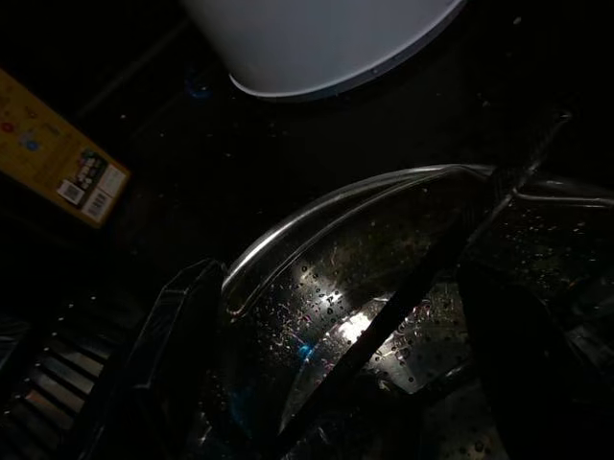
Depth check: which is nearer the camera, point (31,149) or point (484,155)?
point (484,155)

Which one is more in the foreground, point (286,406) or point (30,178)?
point (286,406)

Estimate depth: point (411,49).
11.0 inches

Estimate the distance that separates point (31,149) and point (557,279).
13.6 inches

